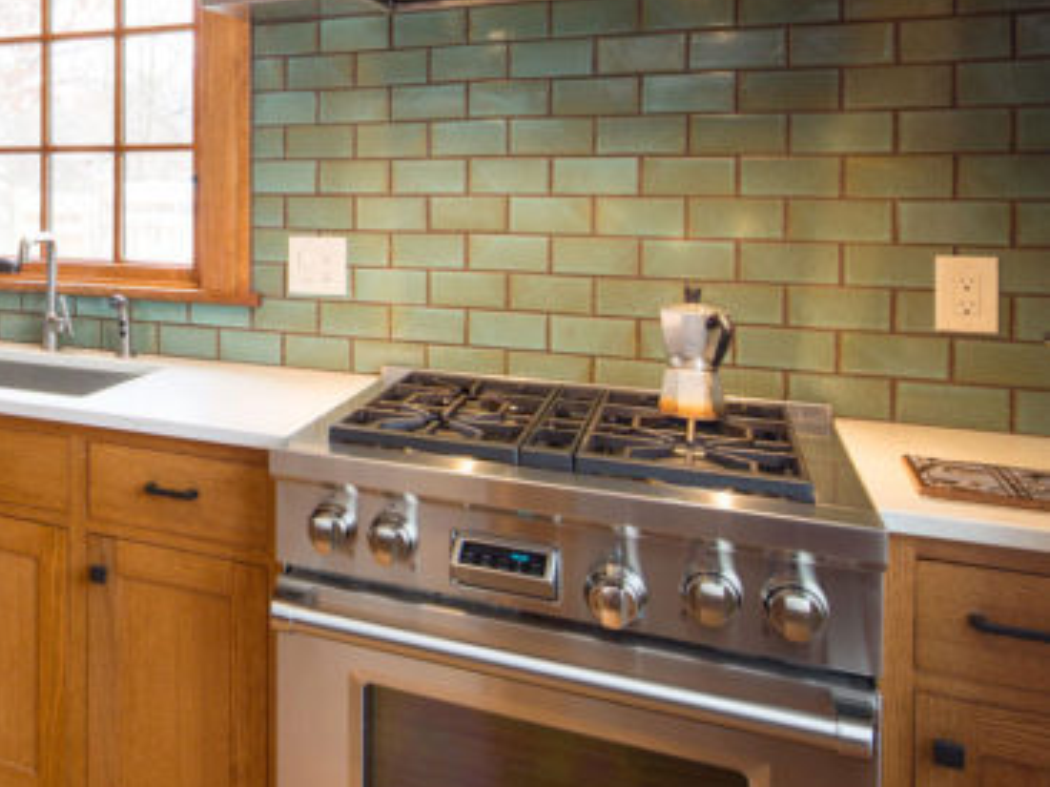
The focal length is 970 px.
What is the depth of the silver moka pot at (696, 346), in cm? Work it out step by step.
Endpoints: (693, 285), (692, 425)
True size ≈ 23.6 cm
Size in pixels = √((693 - 692)² + (425 - 285)²) = 140 px
Distance from the camera = focal length × true size / size in pixels = 970 × 23.6 / 140 = 163.5 cm
